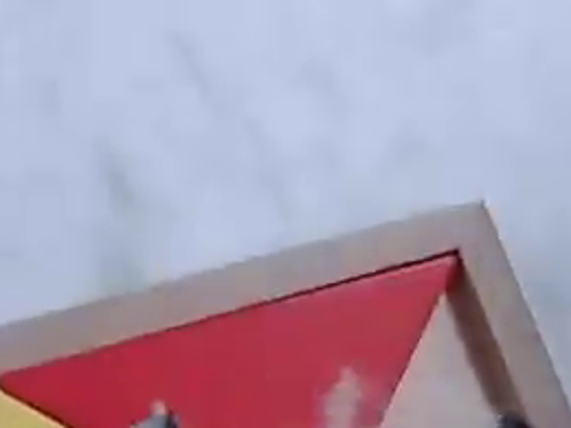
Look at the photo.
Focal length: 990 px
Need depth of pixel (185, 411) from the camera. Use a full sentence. The estimated depth of pixel (185, 411) from the camera is 17.5 centimetres.
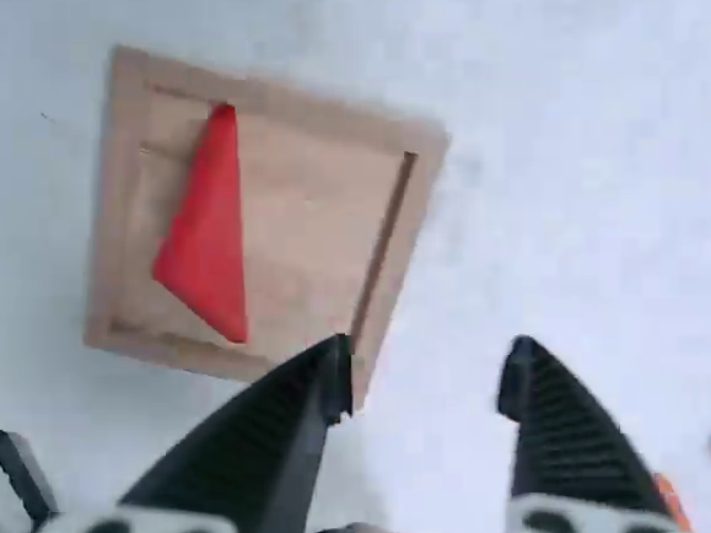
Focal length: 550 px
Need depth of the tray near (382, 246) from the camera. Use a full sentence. The estimated depth of the tray near (382, 246) from the camera is 20.9 centimetres.
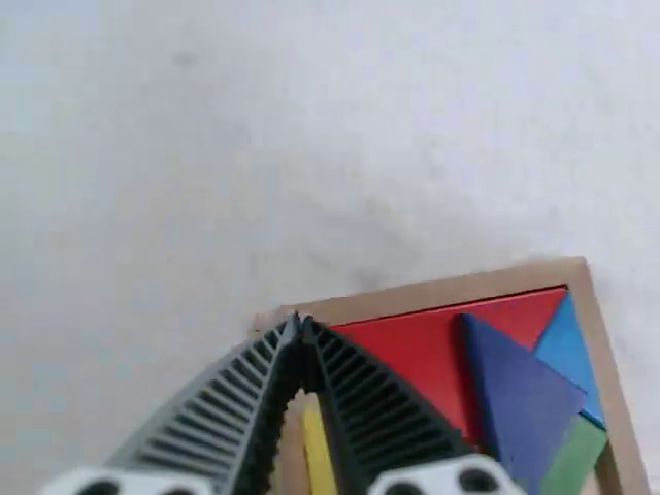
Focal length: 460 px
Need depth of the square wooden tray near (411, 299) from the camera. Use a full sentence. The estimated depth of the square wooden tray near (411, 299) from the camera is 15.1 centimetres.
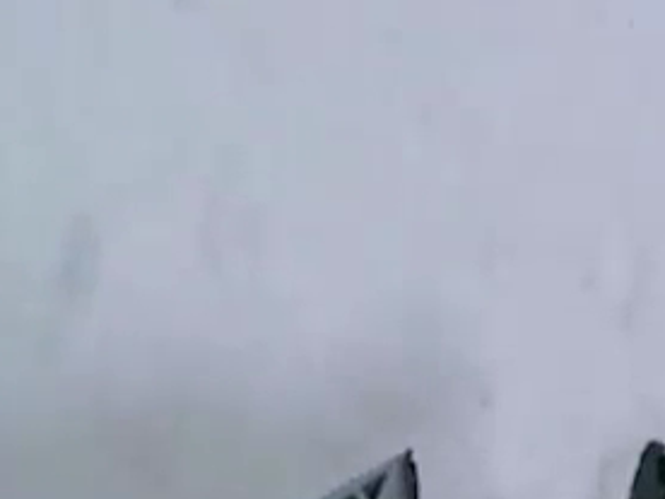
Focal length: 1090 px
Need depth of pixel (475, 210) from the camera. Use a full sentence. The estimated depth of pixel (475, 210) from the camera is 16.1 centimetres.
